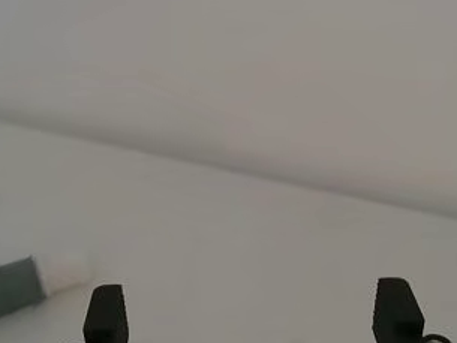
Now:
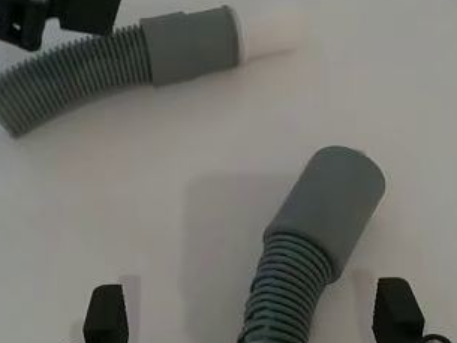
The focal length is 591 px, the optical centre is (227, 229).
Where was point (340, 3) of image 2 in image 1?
[126, 240]
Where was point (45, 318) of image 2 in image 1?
out of view
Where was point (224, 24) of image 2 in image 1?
[28, 270]
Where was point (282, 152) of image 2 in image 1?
out of view
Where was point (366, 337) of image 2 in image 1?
out of view
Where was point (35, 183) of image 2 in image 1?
out of view
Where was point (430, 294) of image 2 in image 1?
out of view
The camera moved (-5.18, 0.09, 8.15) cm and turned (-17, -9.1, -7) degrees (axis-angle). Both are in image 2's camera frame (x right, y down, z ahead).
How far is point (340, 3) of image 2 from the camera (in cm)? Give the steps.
In image 1: (126, 240)
Lens distortion: small
Without the rotation = (126, 240) rotated by (17, 9.1, 7) degrees = (229, 54)
Parallax in x = 229 - 340 = -111 px
Pixels from centre = 229 - 227 = 2 px
Depth = (focal length * move right - pixels from centre * move ahead) / parallax = (591 * (-5.18) - 2 * 8.15) / (-111) = (-3061.38 - 16.3) / (-111) = -3077.68 / (-111) = 27.7 cm
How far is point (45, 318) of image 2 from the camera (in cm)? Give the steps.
In image 1: out of view, so can't triangulate
Depth: about 20.5 cm
